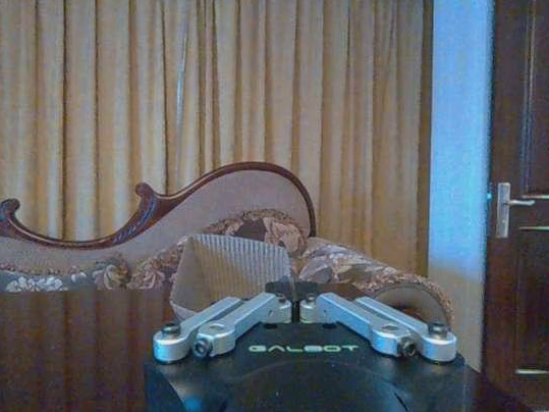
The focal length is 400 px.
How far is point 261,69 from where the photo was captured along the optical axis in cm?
240.7

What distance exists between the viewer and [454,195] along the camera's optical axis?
2008 millimetres

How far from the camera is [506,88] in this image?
5.522 ft

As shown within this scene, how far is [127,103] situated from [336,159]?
1.30 meters

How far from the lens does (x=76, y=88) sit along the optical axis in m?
2.17

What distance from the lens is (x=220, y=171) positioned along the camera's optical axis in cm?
187.1

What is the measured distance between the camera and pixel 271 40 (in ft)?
7.92

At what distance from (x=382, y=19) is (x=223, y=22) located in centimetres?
103.2

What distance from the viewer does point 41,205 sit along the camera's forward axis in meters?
2.18

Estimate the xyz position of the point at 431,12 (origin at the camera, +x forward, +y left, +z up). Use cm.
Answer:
(260.4, -104.2, 128.4)

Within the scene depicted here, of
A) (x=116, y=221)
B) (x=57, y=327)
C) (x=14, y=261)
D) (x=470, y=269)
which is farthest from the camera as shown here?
(x=116, y=221)

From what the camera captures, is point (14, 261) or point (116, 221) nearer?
point (14, 261)

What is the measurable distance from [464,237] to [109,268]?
161.5 centimetres

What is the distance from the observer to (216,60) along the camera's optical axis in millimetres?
2344

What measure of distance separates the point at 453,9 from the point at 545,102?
686 mm

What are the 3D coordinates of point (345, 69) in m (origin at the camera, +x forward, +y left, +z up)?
(2.518, -0.455, 0.869)

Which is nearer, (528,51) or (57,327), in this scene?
(57,327)

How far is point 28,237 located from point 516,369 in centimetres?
220.5

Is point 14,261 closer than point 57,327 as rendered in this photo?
No

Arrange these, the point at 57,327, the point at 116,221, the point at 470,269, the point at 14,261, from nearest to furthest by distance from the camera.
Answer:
the point at 57,327 < the point at 14,261 < the point at 470,269 < the point at 116,221

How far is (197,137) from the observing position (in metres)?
2.31

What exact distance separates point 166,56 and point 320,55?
93.6 centimetres

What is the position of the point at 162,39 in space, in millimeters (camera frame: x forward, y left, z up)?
(2250, 644, 959)
